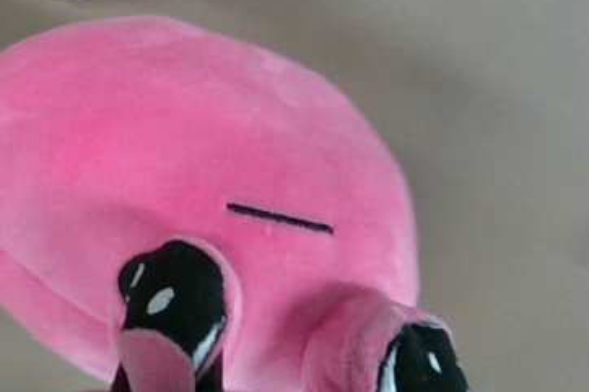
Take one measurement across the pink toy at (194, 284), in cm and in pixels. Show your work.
True size ≈ 13.3 cm
Opposite edges: (39, 338), (410, 211)
Size in pixels = √((410 - 39)² + (338 - 211)²) = 392 px
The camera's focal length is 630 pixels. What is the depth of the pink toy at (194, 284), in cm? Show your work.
Depth = focal length × true size / size in pixels = 630 × 13.3 / 392 = 21.4 cm
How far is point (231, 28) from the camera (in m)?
0.519
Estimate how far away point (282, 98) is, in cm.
21.7
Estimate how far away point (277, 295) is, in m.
0.189
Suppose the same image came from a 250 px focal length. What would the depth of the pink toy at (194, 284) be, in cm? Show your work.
Depth = focal length × true size / size in pixels = 250 × 13.3 / 392 = 8.5 cm
